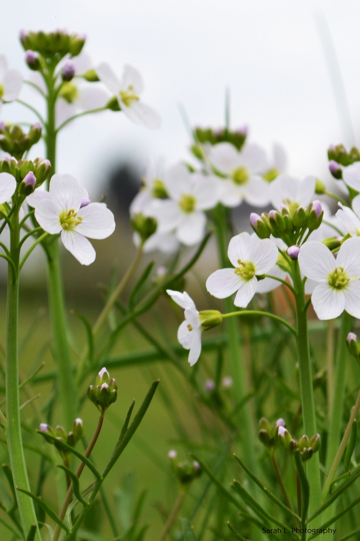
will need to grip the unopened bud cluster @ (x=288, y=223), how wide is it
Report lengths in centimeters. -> roughly 1.6 centimeters
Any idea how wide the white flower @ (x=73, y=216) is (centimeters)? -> roughly 1.8 centimeters
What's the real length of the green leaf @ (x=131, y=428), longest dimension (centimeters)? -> roughly 2.3 centimeters
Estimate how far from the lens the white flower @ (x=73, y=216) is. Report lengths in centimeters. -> roughly 17.8 centimeters
